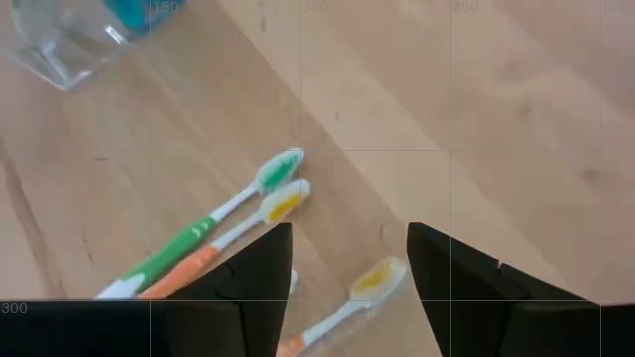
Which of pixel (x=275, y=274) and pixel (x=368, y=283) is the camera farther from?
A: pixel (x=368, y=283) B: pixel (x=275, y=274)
A
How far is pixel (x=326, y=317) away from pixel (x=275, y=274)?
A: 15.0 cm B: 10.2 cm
B
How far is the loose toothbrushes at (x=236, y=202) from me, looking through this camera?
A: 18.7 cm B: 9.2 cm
A
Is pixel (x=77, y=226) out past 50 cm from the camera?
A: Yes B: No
B
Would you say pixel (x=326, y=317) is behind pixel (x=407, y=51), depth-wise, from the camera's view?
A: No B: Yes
A
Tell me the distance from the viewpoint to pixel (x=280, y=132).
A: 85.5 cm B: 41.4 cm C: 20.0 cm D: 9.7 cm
C
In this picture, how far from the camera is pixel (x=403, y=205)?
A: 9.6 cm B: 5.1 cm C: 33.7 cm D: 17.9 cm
D
